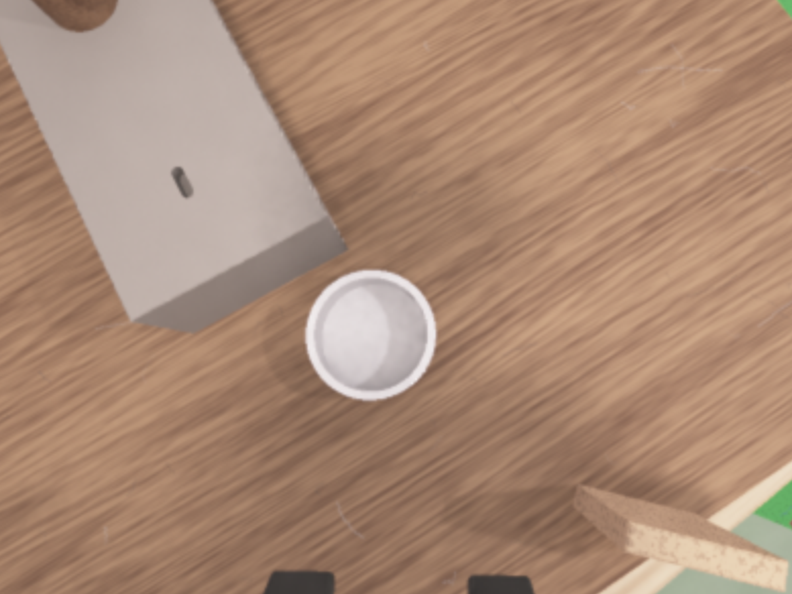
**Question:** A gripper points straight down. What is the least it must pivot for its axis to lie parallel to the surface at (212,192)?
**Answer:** 90°

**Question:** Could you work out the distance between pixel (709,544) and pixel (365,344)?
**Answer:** 138mm

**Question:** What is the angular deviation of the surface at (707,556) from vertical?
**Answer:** 89°

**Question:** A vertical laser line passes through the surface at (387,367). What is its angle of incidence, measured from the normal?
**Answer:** 0°

